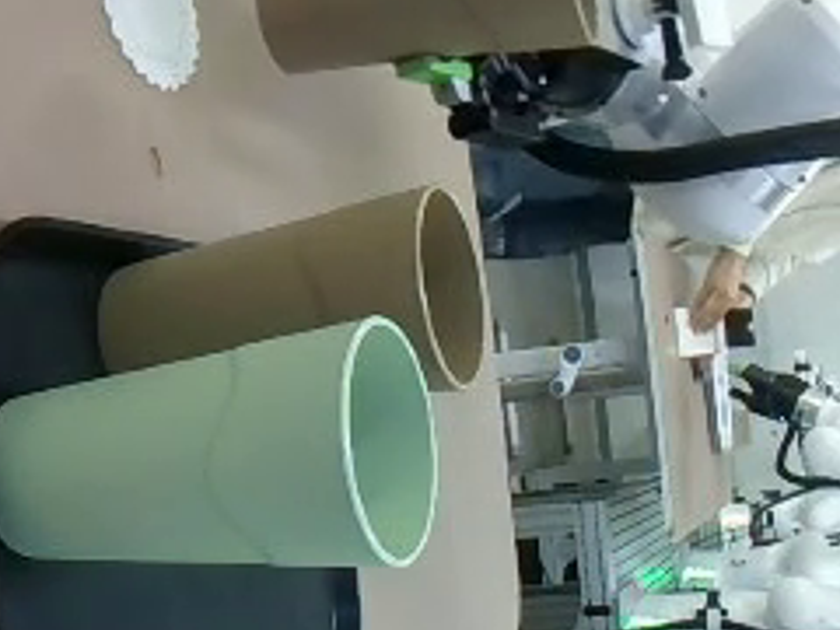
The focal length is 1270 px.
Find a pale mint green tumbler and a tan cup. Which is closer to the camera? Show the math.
Pale mint green tumbler: at (285, 453), depth ≈ 40.7 cm
Tan cup: at (393, 253), depth ≈ 48.5 cm
Depths: 40.7 < 48.5
Closer to the camera: pale mint green tumbler
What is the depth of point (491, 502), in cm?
108.8
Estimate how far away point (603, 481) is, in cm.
279.1
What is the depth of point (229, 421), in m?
0.419
